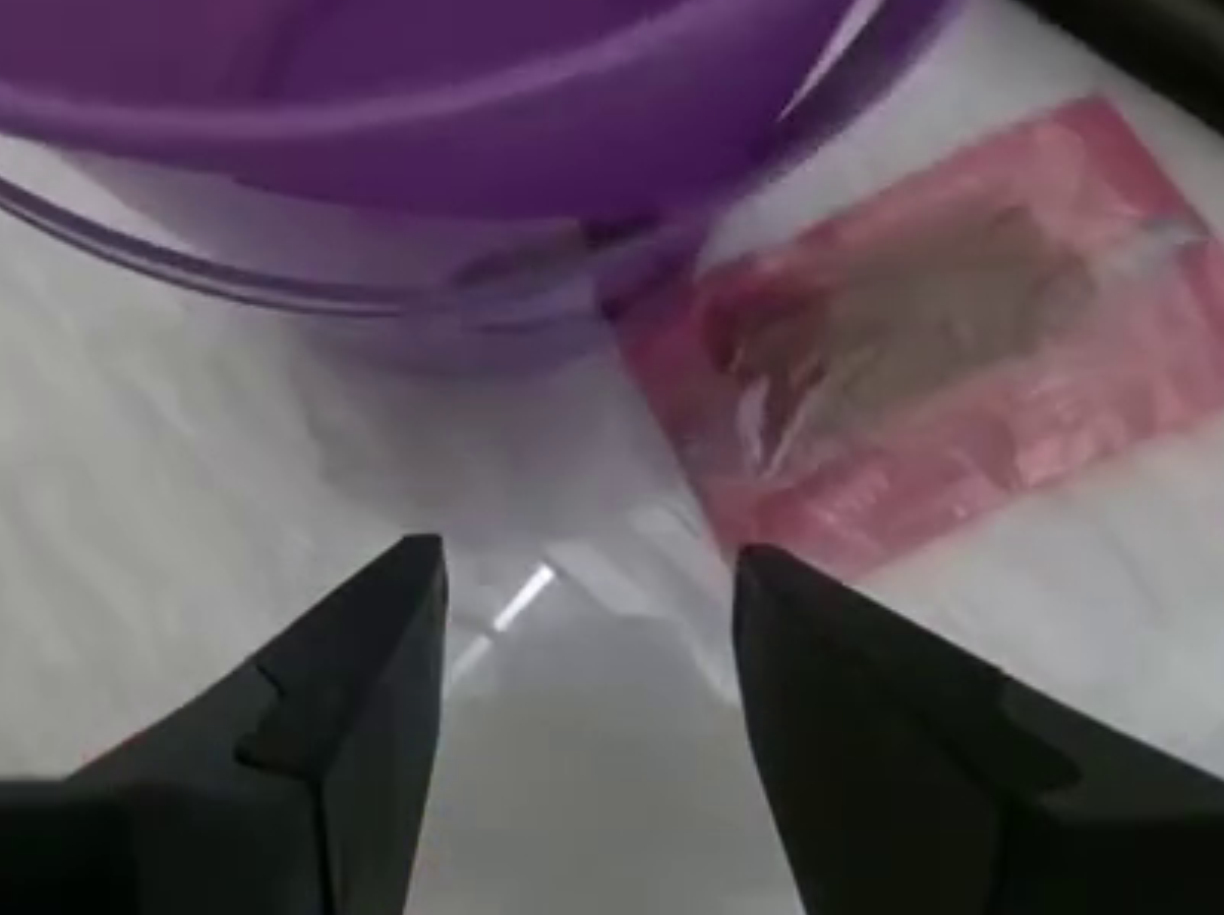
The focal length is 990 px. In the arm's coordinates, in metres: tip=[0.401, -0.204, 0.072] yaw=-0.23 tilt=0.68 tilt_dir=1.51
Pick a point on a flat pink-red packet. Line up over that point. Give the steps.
Flat pink-red packet: at (959, 340)
Where the gripper would land: (618, 633)
Gap right in the image ≈ 0.065 m
Gap up in the image ≈ 0.053 m
Image right, in the arm's axes = (cos(yaw), sin(yaw)) = (cos(-0.23), sin(-0.23)) = (0.974, -0.228)
Image up, in the arm's axes = (-sin(yaw), cos(yaw)) = (0.228, 0.974)
Move = gap right × image right + gap up × image up = 0.065 × (0.974, -0.228) + 0.053 × (0.228, 0.974) = (0.075, 0.037) m
Target = tip + move = (0.401, -0.204) + (0.075, 0.037) = (0.476, -0.167) m
Distance to move = √(0.075² + 0.037²) = 0.084 m
Lined up before moving (within 0.02 m)? 0.084 ≥ 0.02, so no
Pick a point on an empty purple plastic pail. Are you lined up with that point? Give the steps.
Empty purple plastic pail: at (349, 38)
Where the gripper would land: (618, 633)
Gap right in the image ≈ -0.053 m
Gap up in the image ≈ 0.125 m
Image right, in the arm's axes = (cos(yaw), sin(yaw)) = (cos(-0.23), sin(-0.23)) = (0.974, -0.228)
Image up, in the arm's axes = (-sin(yaw), cos(yaw)) = (0.228, 0.974)
Move = gap right × image right + gap up × image up = -0.053 × (0.974, -0.228) + 0.125 × (0.228, 0.974) = (-0.023, 0.134) m
Target = tip + move = (0.401, -0.204) + (-0.023, 0.134) = (0.378, -0.070) m
Distance to move = √((-0.023)² + 0.134²) = 0.136 m
Lined up (within 0.02 m)? 0.136 ≥ 0.02, so no
